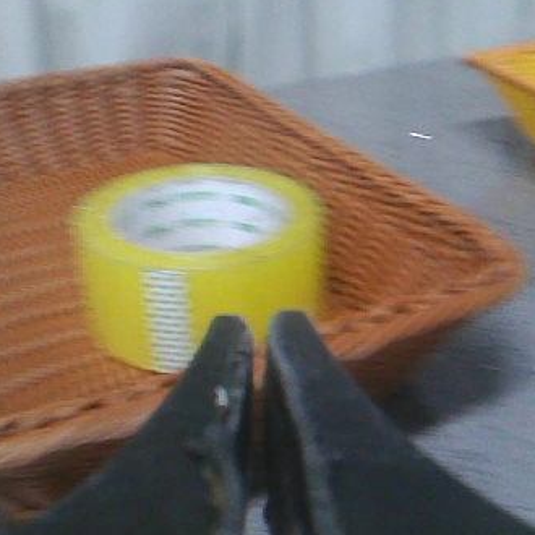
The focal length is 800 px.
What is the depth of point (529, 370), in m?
0.355
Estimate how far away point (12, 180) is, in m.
0.510
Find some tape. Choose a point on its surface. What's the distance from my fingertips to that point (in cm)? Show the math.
Where the fingertips would meet: at (252, 408), depth ≈ 11.6 cm
Tape: at (201, 229), depth ≈ 39.7 cm
Forward = object depth - fingertip depth = 39.7 - 11.6 = 28.1 cm
Right of the fingertips ≈ -2.6 cm
Down from the fingertips ≈ -0.9 cm
Distance = sqrt(forward^2 + right^2 + down^2) = sqrt(28.1^2 + (-2.6)^2 + (-0.9)^2) = 28.2 cm
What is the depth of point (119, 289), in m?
0.322
